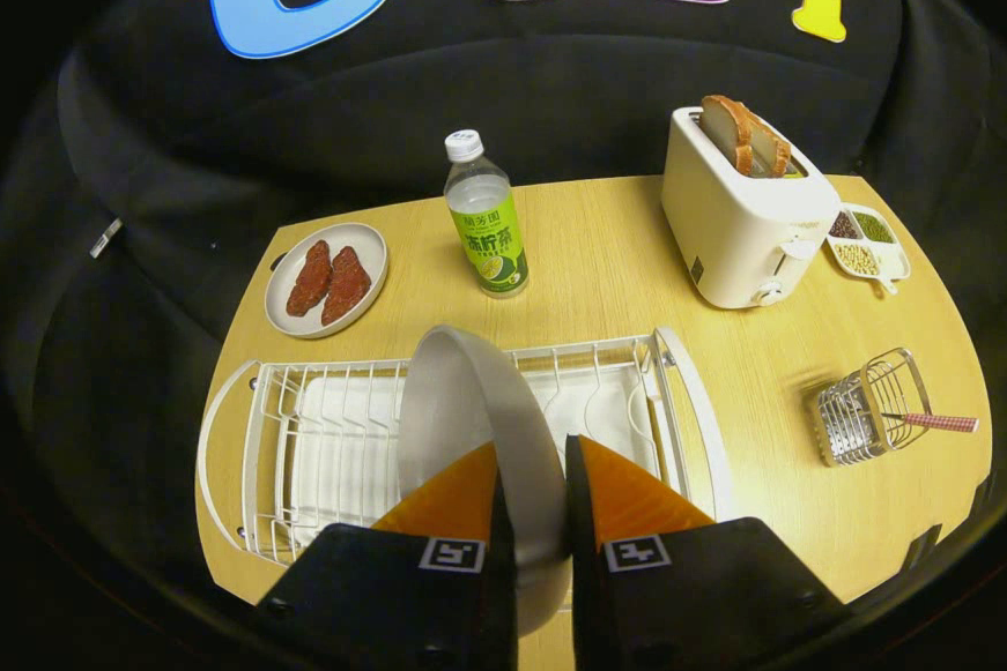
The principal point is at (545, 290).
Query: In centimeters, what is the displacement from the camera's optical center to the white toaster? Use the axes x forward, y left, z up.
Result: (28.3, -16.6, 7.1)
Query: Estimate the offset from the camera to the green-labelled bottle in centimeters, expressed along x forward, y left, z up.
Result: (32.4, 5.3, 7.5)
